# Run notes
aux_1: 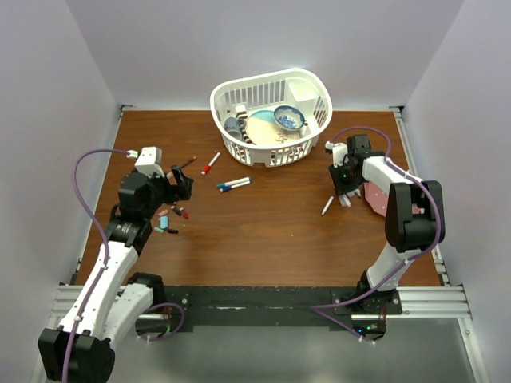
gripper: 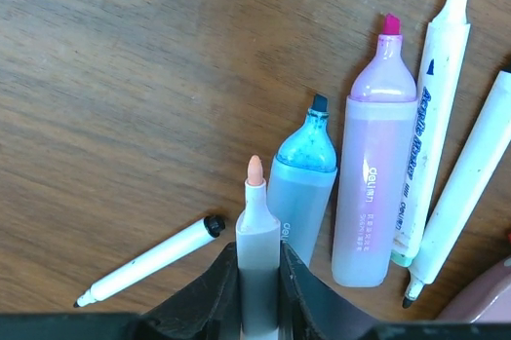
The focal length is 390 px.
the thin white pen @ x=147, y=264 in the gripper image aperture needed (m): 0.010
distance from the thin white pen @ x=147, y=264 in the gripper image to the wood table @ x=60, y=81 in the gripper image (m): 0.081
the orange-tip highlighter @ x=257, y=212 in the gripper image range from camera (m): 0.121
